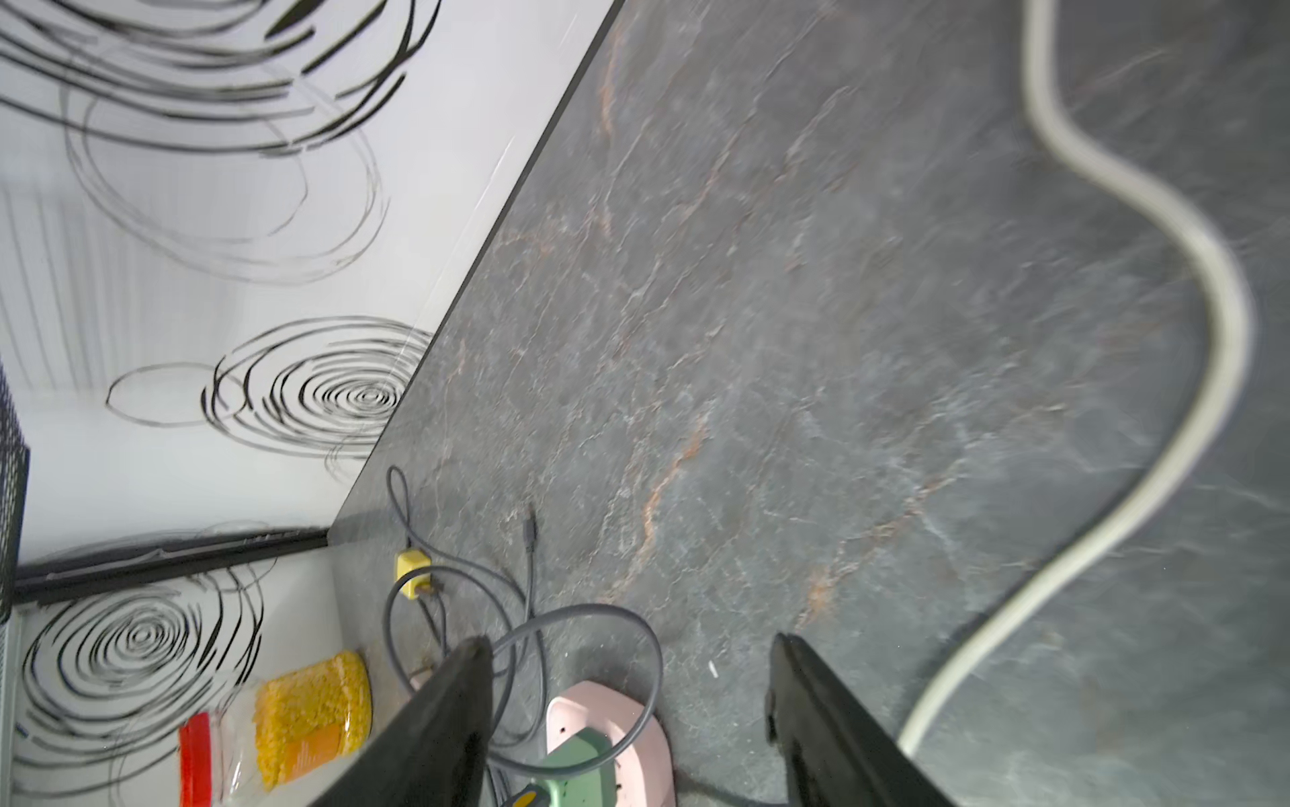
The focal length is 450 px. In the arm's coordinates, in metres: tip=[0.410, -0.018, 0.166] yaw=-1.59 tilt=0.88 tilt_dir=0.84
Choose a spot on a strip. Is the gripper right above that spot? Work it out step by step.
Strip: pixel (615, 712)
Going straight down, the gripper lands at: (862, 539)
Error right in the image: about -0.150 m
Error up in the image: about -0.125 m
Image right, in the arm's axes = (cos(yaw), sin(yaw)) = (cos(-1.59), sin(-1.59)) = (-0.019, -1.000)
Image up, in the arm's axes = (-sin(yaw), cos(yaw)) = (1.000, -0.019)
Move = error right * image right + error up * image up = -0.150 * (-0.019, -1.000) + (-0.125) * (1.000, -0.019) = (-0.122, 0.152) m
Goal = tip + move = (0.410, -0.018) + (-0.122, 0.152) = (0.288, 0.134) m
Distance to move = sqrt((-0.122)^2 + 0.152^2) = 0.195 m
Lined up (within 0.02 m)? 0.195 >= 0.02, so no
